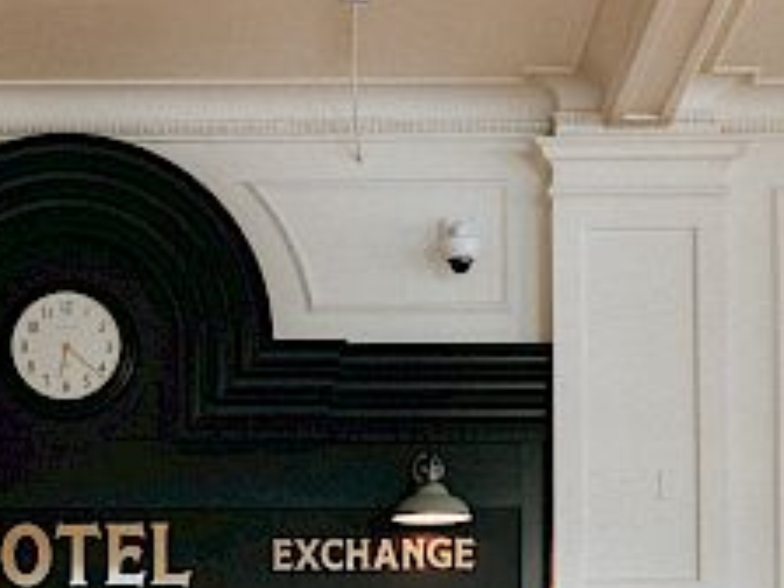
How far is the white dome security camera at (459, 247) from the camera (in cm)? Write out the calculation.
Edges: (459, 220), (459, 275)
Physical span: about 19.2 cm
Apparent span = 275 - 220 = 55 px
Focal length: about 3240 px
Depth = focal length * physical span / apparent span = 3240 * 19.2 / 55 = 1131.1 cm
